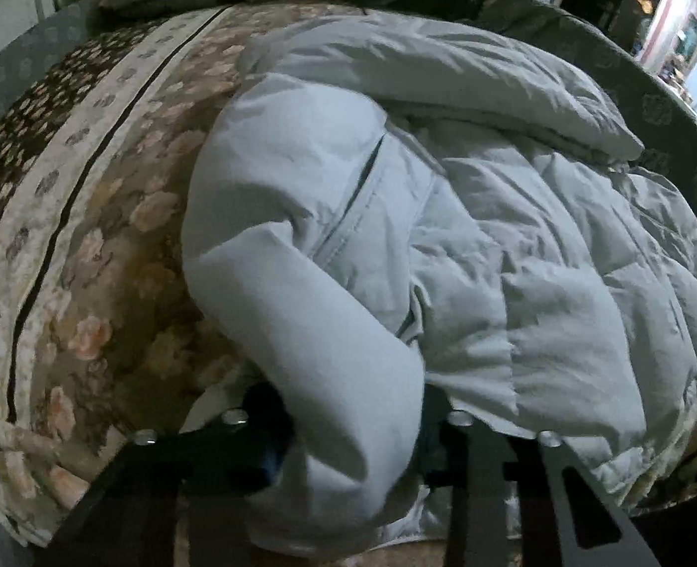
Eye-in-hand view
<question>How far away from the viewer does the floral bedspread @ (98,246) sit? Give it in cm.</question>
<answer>21.6</answer>
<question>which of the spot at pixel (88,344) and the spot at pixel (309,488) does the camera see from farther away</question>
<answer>spot at pixel (88,344)</answer>
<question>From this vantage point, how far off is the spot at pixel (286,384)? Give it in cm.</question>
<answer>7.7</answer>
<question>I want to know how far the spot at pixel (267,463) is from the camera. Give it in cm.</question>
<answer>6.1</answer>
